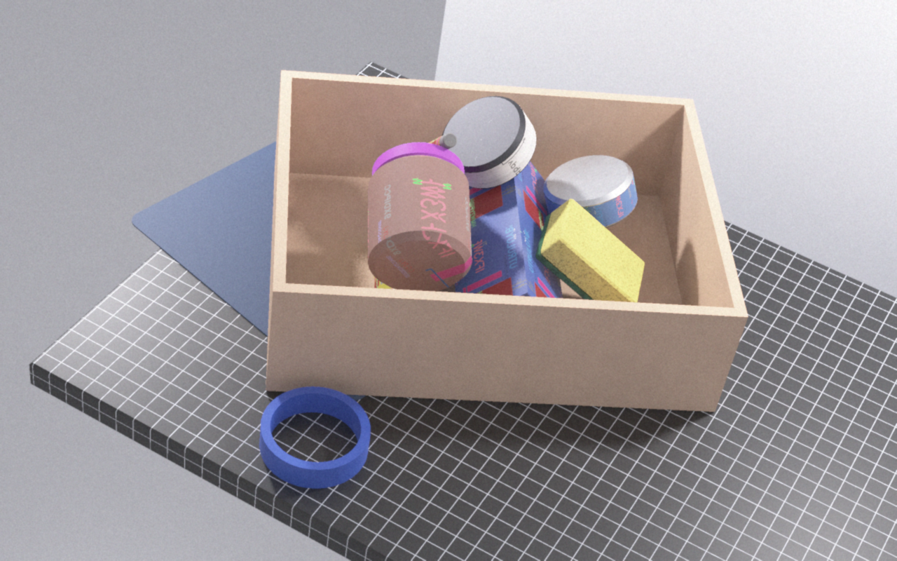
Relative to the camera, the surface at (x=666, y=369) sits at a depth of 1.45 m.
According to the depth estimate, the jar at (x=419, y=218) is 1.40 m from the camera.
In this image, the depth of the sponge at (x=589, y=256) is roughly 1.47 m.
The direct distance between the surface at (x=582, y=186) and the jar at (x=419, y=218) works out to 0.21 m.
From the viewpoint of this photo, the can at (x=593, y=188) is 1.54 m away.
